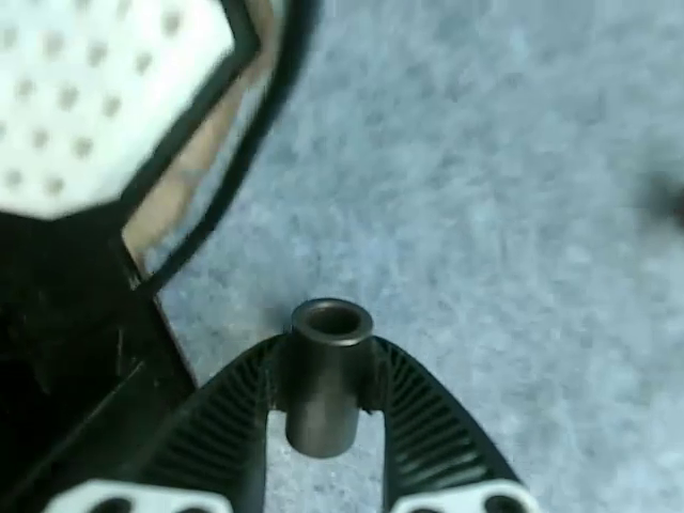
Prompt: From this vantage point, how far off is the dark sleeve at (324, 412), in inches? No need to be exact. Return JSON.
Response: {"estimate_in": 4}

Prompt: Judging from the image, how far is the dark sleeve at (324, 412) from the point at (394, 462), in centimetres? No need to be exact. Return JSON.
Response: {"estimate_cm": 3}

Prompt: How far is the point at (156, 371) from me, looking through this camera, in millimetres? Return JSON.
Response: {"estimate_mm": 130}

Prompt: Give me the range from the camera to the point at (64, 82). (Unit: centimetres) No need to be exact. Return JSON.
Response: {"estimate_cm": 9}

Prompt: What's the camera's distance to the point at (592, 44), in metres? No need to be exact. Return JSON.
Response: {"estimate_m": 0.11}

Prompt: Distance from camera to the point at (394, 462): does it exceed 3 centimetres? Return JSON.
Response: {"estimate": true}

